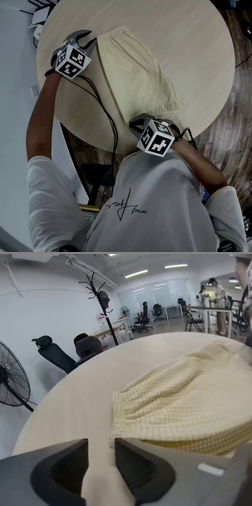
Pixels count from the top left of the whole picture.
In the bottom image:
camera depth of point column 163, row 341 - 0.490 metres.
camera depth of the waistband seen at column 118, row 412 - 0.186 metres.
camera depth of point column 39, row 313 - 1.110 metres.
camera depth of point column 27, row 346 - 0.930 metres.
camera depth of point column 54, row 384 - 1.314 metres.
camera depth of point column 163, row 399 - 0.193 metres.
